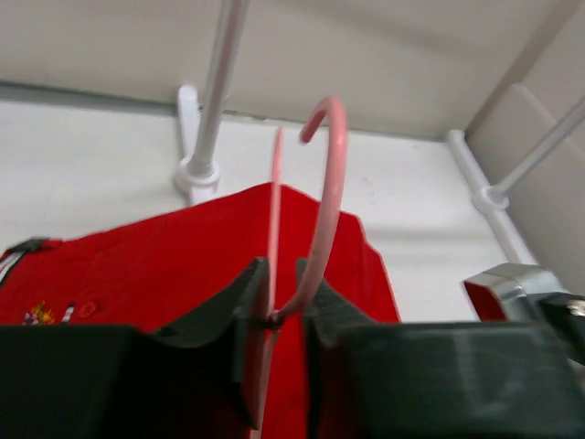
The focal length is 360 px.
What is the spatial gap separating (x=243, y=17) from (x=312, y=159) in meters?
0.298

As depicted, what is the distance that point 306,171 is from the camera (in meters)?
0.581

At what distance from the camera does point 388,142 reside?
2.290 feet

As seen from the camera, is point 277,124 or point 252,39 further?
point 277,124

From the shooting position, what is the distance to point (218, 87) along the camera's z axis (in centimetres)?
37.8

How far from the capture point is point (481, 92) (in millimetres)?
725

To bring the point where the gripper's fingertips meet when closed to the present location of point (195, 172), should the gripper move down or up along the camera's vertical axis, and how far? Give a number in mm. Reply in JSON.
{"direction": "up", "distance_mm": 85}

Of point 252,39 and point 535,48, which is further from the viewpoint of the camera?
point 535,48

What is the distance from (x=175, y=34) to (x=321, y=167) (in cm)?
29.5

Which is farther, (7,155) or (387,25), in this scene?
(387,25)

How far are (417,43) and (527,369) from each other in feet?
2.269

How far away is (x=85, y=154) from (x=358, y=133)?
46.3 centimetres

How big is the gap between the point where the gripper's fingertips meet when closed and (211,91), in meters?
0.296

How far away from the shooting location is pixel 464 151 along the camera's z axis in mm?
723

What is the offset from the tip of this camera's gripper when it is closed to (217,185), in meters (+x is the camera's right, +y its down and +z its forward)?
(-0.100, -0.070, 0.336)

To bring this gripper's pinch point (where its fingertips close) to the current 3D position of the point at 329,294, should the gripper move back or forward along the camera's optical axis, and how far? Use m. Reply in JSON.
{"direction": "back", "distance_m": 0.050}

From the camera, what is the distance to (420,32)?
0.597 meters

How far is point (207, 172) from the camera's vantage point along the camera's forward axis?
0.473m

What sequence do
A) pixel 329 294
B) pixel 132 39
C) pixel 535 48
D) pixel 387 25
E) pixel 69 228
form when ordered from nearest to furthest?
pixel 329 294
pixel 69 228
pixel 132 39
pixel 387 25
pixel 535 48

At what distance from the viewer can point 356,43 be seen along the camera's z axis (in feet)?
1.927

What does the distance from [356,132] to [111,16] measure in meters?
0.435

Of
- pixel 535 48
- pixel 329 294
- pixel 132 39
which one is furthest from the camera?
pixel 535 48

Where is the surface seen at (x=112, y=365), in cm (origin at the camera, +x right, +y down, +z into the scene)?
(-1.6, 1.3, 3.2)

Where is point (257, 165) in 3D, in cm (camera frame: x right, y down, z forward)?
(-5.9, -9.1, 55.8)

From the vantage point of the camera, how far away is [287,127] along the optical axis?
0.637 metres

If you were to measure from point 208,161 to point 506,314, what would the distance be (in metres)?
0.394

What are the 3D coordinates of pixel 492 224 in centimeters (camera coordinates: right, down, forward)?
(35.0, 0.0, 63.0)
